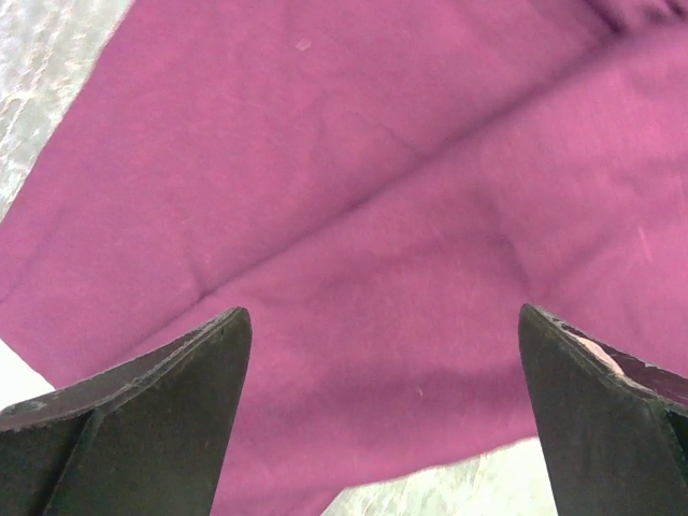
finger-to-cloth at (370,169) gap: 138 mm.
